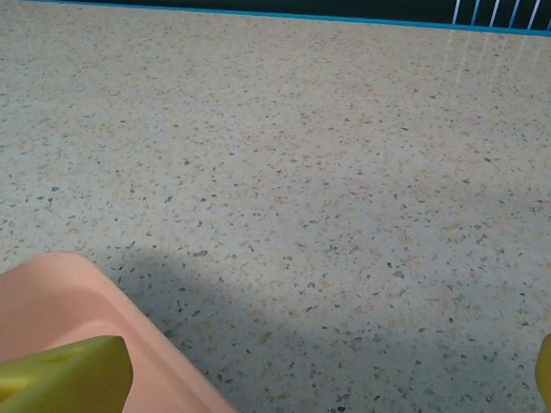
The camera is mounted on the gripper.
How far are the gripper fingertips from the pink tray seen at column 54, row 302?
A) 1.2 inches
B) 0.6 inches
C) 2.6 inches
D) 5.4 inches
D)
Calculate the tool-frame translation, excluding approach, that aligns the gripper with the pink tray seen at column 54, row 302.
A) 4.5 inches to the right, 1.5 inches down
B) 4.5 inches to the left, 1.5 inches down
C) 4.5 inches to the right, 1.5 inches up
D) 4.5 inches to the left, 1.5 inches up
B)
